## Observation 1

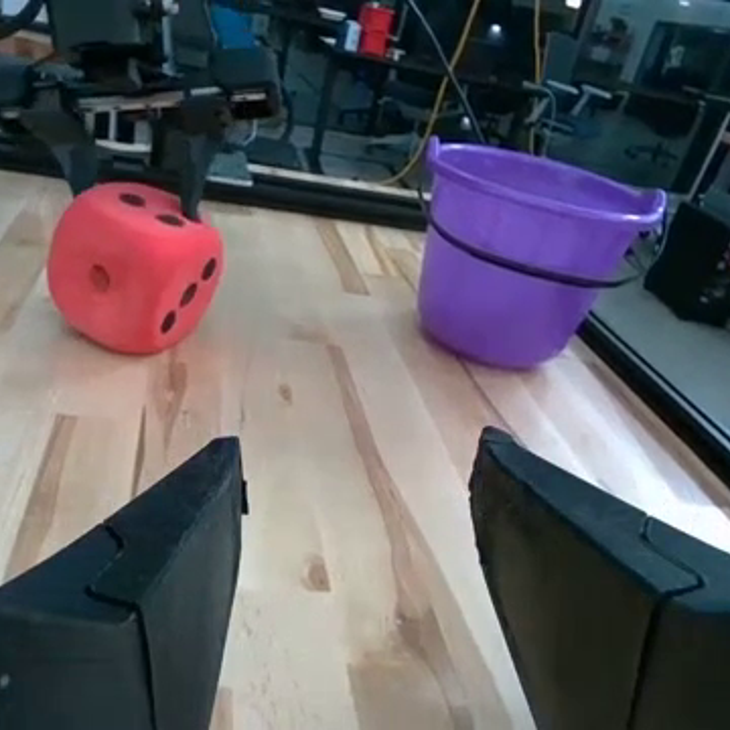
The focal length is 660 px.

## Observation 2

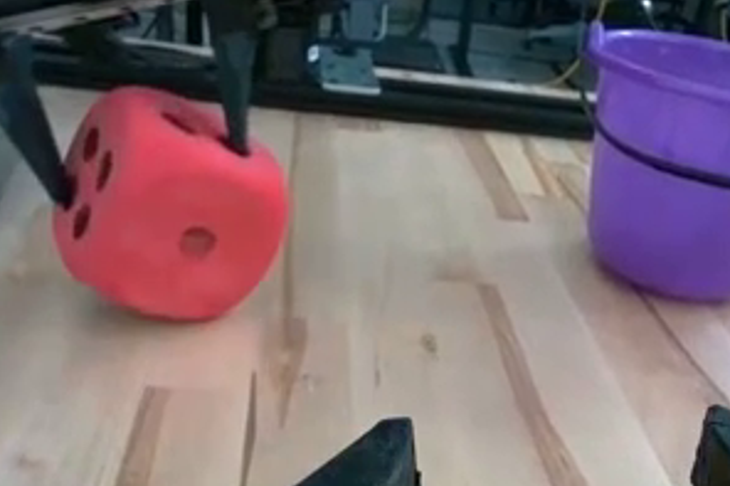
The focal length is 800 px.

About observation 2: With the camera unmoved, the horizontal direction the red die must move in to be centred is right.
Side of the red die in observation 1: left.
